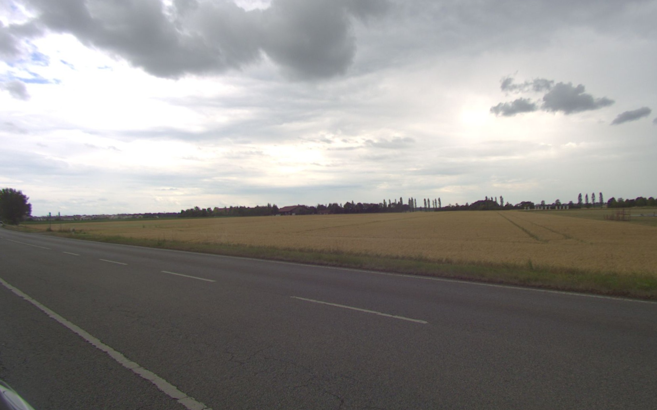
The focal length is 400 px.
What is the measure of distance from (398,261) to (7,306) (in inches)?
395

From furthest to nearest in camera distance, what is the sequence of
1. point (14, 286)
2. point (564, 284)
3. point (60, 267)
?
point (60, 267) → point (14, 286) → point (564, 284)

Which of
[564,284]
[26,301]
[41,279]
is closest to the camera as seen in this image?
[26,301]

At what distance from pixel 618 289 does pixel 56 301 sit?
10.8 metres

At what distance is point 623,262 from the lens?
1175 centimetres

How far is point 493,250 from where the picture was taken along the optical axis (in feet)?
53.1

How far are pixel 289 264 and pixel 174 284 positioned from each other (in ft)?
15.7

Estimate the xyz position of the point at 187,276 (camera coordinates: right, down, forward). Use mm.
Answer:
(-3769, 1882, 10754)

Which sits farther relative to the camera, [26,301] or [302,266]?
[302,266]

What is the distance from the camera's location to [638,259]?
1274cm

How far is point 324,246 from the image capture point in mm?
19669

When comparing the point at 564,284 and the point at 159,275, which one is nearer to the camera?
the point at 564,284

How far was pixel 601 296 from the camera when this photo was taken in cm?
722

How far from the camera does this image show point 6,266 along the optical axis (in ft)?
47.4

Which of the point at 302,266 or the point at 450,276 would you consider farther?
the point at 302,266

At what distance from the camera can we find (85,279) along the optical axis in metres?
10.4

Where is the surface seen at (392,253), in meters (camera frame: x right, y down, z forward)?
(2.61, 1.92, 15.84)

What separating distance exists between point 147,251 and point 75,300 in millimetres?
14314

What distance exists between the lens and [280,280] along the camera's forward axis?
9741 mm

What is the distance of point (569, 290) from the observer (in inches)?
307

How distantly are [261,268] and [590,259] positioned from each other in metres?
10.8

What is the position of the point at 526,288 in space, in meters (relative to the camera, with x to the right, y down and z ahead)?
(4.26, 1.73, 8.33)

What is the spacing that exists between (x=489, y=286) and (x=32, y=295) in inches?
376
